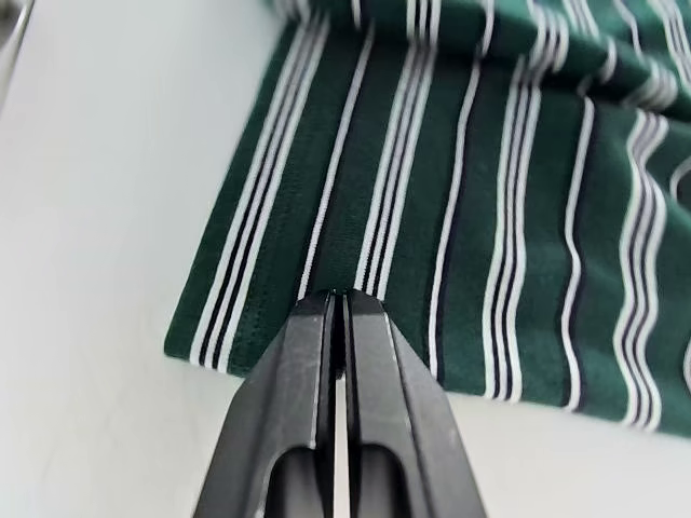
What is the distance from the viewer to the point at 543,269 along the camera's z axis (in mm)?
124

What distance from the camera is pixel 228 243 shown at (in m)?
0.104

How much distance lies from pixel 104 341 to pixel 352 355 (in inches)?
3.11

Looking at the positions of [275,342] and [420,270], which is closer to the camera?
[275,342]

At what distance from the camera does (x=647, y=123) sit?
0.424 ft

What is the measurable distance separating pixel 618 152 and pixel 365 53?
102 mm

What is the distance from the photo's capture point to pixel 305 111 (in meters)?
0.115

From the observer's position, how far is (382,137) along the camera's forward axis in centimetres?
11.6

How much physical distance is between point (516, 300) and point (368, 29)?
111 millimetres

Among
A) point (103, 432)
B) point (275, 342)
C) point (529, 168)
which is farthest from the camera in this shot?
point (529, 168)

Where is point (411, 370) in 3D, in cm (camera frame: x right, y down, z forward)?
(1.3, 1.8, 6.3)

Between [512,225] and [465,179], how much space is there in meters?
0.025

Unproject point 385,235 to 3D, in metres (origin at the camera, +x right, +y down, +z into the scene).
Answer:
(0.014, -0.014, 0.110)

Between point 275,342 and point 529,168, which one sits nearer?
point 275,342

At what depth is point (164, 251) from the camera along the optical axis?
3.97 inches

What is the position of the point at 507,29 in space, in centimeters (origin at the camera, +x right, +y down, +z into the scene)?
(5.8, -8.8, 11.6)

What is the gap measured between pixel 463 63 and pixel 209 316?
12.9 centimetres

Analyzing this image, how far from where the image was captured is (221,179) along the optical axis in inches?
4.25

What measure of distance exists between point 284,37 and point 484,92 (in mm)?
76

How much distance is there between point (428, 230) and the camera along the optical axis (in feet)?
0.366

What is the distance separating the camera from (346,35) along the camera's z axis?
11.9 centimetres

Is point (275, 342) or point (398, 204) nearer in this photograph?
point (275, 342)

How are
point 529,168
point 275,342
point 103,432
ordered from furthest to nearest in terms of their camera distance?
point 529,168 → point 103,432 → point 275,342
